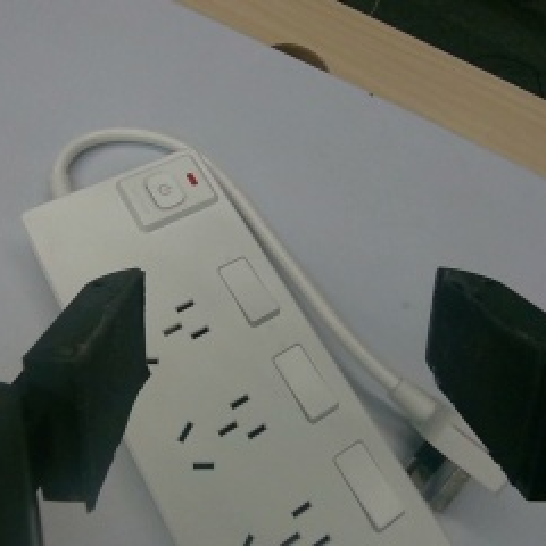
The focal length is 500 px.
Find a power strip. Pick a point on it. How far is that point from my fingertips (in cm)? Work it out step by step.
Where the fingertips would meet: at (281, 301), depth ≈ 11.2 cm
Power strip: at (271, 469), depth ≈ 18.1 cm
Ahead = object depth - fingertip depth = 18.1 - 11.2 = 6.9 cm
Right of the fingertips ≈ 0.2 cm
Down from the fingertips ≈ 6.6 cm
Distance = sqrt(ahead^2 + right^2 + down^2) = sqrt(6.9^2 + 0.2^2 + 6.6^2) = 9.6 cm
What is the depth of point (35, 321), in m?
0.214
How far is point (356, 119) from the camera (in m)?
0.288
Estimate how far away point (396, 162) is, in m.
0.280
